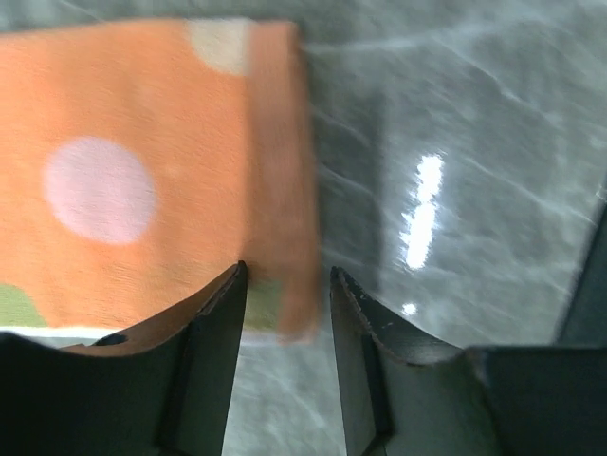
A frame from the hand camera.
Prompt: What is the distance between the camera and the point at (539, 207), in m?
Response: around 0.134 m

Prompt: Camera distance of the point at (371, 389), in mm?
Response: around 61 mm

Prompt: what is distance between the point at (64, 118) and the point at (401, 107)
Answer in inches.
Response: around 4.9 in

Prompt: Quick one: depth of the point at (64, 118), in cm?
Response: around 13.8 cm

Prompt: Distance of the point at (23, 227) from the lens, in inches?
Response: around 6.1 in

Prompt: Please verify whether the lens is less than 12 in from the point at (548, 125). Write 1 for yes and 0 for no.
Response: 1

